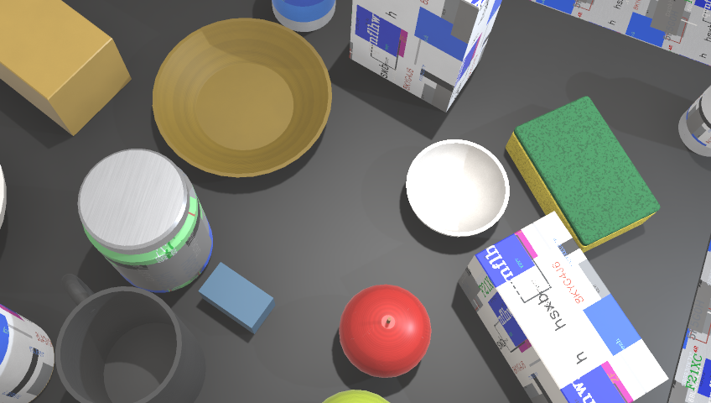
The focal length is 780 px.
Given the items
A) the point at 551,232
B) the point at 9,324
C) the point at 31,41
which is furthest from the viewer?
the point at 31,41

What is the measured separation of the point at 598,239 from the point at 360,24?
24.5 cm

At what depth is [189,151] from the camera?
1.995 ft

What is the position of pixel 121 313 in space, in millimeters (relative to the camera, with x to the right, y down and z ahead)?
(-160, 76, 531)

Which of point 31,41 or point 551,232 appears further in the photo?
point 31,41

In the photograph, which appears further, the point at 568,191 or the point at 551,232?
the point at 568,191

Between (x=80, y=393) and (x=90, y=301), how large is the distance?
55mm

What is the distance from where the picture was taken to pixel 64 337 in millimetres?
474

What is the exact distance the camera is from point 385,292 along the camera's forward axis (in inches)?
21.24

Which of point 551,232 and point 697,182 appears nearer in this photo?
point 551,232

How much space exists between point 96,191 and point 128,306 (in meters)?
0.081

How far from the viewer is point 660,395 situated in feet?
1.888

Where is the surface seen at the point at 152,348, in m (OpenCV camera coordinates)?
(-0.149, 0.108, 0.569)

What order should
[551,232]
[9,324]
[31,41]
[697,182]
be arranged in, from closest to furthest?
[9,324], [551,232], [31,41], [697,182]

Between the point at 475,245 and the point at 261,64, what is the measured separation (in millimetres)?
234

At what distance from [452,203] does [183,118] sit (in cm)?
22.7

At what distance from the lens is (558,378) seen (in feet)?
1.652

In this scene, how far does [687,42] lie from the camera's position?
5.636 feet

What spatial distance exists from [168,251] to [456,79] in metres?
0.252

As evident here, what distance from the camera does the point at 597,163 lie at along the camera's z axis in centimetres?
59.9

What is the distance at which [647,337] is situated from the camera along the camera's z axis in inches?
23.23

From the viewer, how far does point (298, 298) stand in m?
0.590

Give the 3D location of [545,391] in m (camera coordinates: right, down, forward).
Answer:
(0.130, 0.130, 0.531)
